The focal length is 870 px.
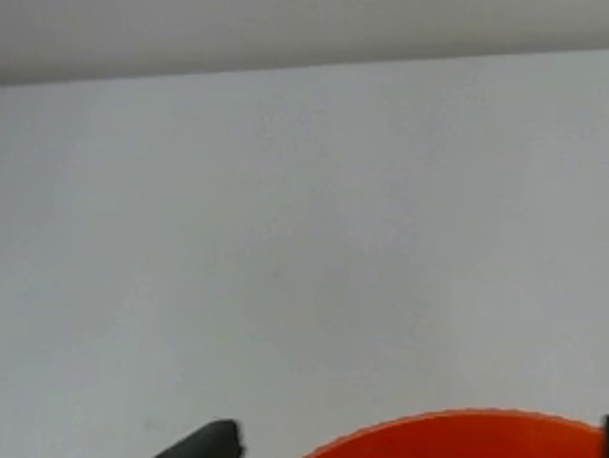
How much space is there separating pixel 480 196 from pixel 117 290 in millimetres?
184

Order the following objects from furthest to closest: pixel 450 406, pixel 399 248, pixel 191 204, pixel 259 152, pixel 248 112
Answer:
pixel 248 112 > pixel 259 152 > pixel 191 204 > pixel 399 248 > pixel 450 406

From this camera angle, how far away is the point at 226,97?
543 mm

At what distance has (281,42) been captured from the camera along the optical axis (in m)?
0.583

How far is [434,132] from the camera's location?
1.621 ft

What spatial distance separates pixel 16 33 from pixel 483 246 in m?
0.333

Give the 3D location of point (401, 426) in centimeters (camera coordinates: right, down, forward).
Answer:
(2.5, 5.0, 21.8)

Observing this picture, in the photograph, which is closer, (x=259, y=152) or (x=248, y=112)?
(x=259, y=152)

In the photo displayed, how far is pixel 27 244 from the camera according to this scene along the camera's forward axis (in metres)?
0.446

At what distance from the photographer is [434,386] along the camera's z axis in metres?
0.347

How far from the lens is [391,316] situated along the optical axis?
38.1cm

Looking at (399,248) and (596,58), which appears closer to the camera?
(399,248)

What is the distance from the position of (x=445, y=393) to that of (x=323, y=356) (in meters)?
0.056

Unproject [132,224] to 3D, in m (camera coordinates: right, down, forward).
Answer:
(-0.083, -0.001, 0.452)

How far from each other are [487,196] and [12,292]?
0.761 ft

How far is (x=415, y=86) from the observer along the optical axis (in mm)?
538

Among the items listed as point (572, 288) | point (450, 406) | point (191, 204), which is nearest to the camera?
point (450, 406)

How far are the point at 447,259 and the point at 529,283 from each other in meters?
0.041

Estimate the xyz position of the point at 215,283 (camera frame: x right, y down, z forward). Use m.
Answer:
(-0.039, 0.026, 0.410)

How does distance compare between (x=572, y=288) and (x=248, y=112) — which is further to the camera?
(x=248, y=112)

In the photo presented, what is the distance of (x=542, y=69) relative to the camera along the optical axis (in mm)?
545

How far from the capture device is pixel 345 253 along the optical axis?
1.373ft

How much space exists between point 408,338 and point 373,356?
18 millimetres
